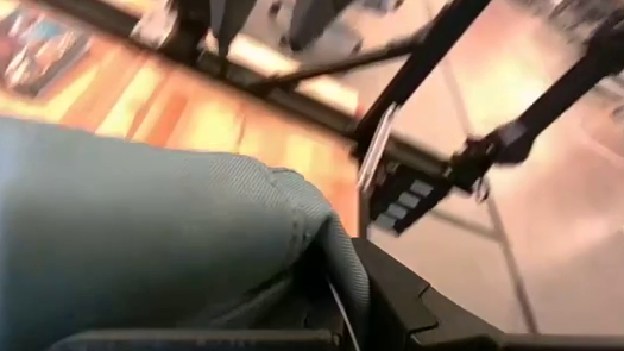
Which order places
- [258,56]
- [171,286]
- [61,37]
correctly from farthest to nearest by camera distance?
[258,56], [61,37], [171,286]

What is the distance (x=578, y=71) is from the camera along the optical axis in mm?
654

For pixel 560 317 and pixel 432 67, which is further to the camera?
pixel 560 317

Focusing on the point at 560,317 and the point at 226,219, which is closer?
the point at 226,219

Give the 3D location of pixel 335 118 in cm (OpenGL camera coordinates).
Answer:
(4.6, 11.1, -76.0)

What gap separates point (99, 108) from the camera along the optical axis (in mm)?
542

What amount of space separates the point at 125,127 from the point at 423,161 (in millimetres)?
567

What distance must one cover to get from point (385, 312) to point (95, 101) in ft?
1.943

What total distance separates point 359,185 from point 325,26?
0.536m

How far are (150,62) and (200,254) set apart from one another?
0.661 m

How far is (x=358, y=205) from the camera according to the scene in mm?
672

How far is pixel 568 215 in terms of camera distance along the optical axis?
107.15 inches

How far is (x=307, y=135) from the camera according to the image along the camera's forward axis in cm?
73.5

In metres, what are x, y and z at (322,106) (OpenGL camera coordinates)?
(0.020, 0.135, -0.766)

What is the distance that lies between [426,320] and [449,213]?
7.059ft

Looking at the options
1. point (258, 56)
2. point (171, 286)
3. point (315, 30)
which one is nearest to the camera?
point (171, 286)

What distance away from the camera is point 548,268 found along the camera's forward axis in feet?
7.160

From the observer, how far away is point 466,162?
0.794m

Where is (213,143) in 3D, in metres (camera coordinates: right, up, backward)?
(-0.156, 0.050, -0.608)

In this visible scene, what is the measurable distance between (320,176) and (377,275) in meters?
0.597

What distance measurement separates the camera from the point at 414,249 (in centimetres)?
175.9

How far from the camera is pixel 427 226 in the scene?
6.272 feet

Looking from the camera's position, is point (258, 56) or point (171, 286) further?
point (258, 56)
